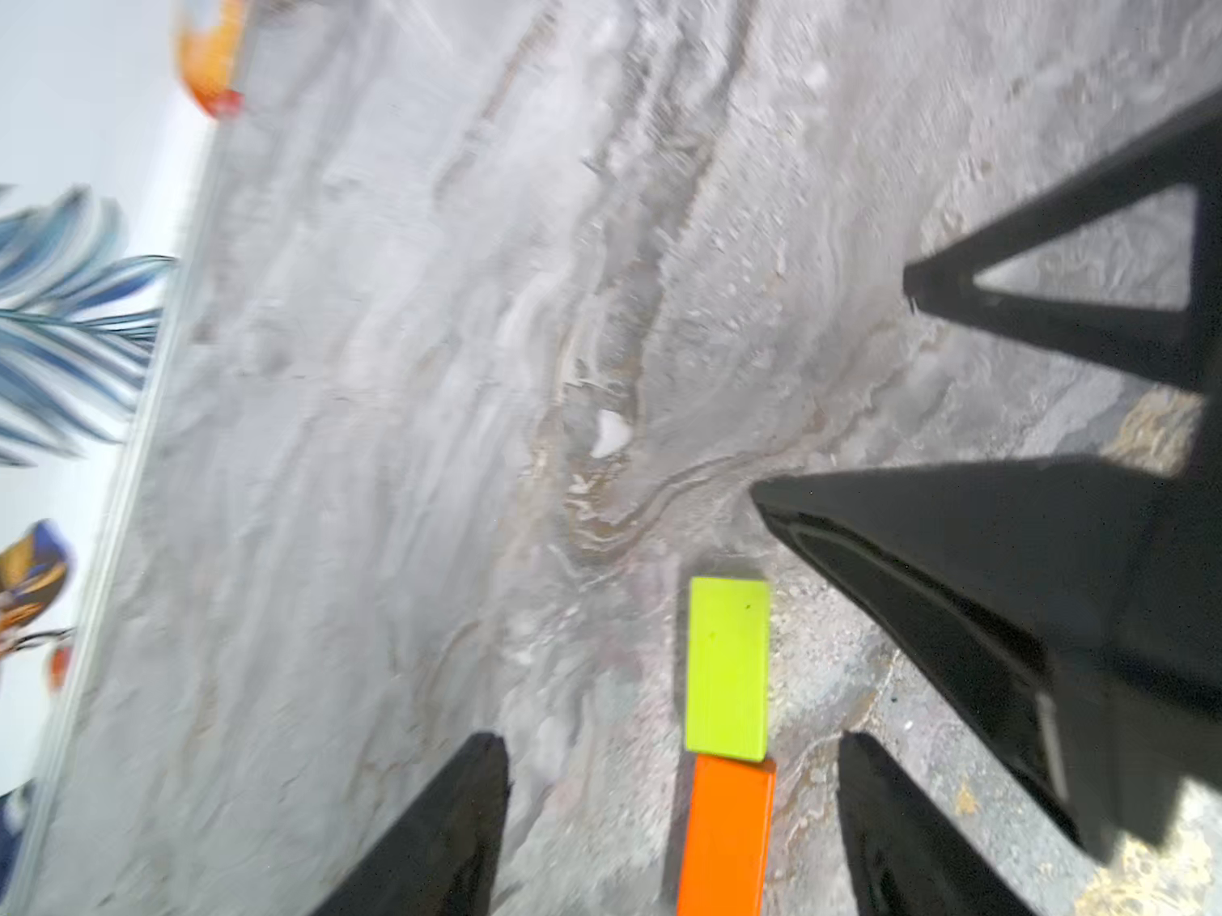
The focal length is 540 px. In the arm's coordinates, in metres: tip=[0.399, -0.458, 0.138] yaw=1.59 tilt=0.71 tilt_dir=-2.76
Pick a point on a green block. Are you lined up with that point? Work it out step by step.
Green block: at (727, 669)
Where the gripper would land if it went straight down: (761, 663)
Offset right in the image ≈ -0.012 m
Offset up in the image ≈ -0.003 m
Image right, in the arm's axes = (cos(yaw), sin(yaw)) = (cos(1.59), sin(1.59)) = (-0.019, 1.000)
Image up, in the arm's axes = (-sin(yaw), cos(yaw)) = (-1.000, -0.019)
Move = offset right × image right + offset up × image up = -0.012 × (-0.019, 1.000) + (-0.003) × (-1.000, -0.019) = (0.003, -0.012) m
Goal = tip + move = (0.399, -0.458) + (0.003, -0.012) = (0.402, -0.470) m
Distance to move = √(0.003² + (-0.012)²) = 0.012 m
Lined up (within 0.02 m)? 0.012 < 0.02, so yes
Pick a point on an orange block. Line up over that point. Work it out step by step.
Orange block: at (723, 859)
Where the gripper would land if it went straight down: (761, 663)
Offset right in the image ≈ -0.015 m
Offset up in the image ≈ -0.064 m
Image right, in the arm's axes = (cos(yaw), sin(yaw)) = (cos(1.59), sin(1.59)) = (-0.019, 1.000)
Image up, in the arm's axes = (-sin(yaw), cos(yaw)) = (-1.000, -0.019)
Move = offset right × image right + offset up × image up = -0.015 × (-0.019, 1.000) + (-0.064) × (-1.000, -0.019) = (0.064, -0.014) m
Goal = tip + move = (0.399, -0.458) + (0.064, -0.014) = (0.463, -0.472) m
Distance to move = √(0.064² + (-0.014)²) = 0.066 m
Lined up before moving (within 0.02 m)? 0.066 ≥ 0.02, so no
